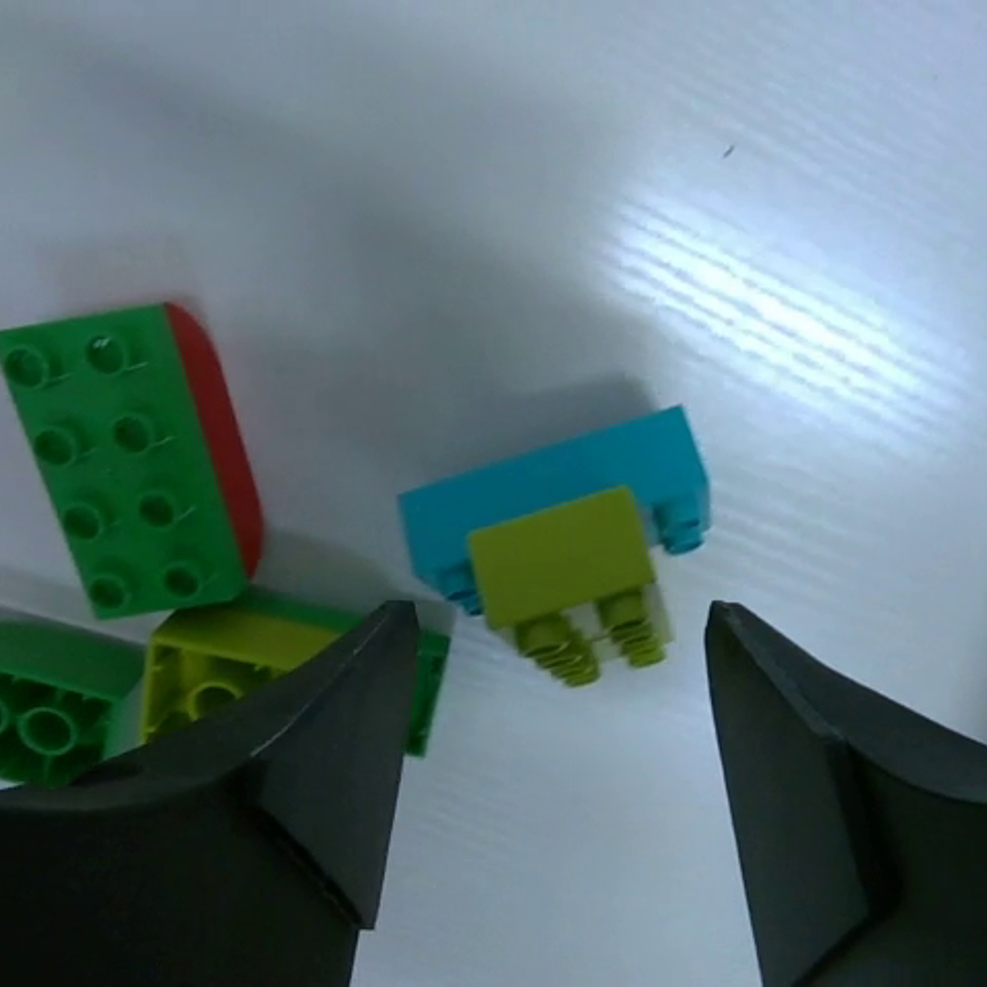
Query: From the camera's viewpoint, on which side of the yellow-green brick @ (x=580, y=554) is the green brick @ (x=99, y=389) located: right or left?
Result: Left.
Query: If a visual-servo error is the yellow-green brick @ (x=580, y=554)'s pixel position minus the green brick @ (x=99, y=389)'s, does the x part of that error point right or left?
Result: Right.
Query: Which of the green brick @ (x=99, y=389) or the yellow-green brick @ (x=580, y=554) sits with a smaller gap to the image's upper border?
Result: The green brick.
